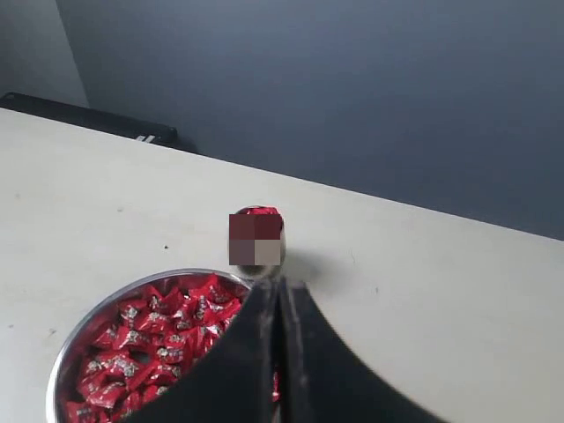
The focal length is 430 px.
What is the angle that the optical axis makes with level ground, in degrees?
42 deg
